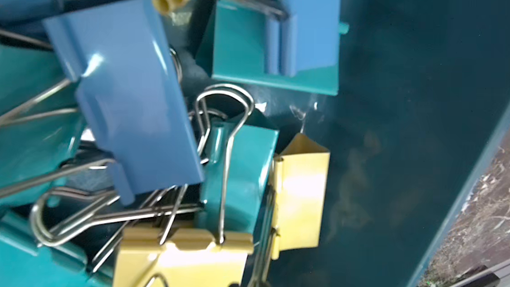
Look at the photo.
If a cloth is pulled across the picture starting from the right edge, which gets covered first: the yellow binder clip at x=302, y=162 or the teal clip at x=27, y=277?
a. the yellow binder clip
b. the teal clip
a
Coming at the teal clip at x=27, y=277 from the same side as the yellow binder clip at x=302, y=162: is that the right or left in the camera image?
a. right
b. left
a
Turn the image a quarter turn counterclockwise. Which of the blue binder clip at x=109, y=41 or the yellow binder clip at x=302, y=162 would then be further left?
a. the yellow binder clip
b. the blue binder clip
b
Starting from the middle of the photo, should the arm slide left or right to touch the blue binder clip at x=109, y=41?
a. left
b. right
a
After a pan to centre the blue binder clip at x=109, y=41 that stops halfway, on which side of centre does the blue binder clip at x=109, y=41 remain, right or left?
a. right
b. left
b
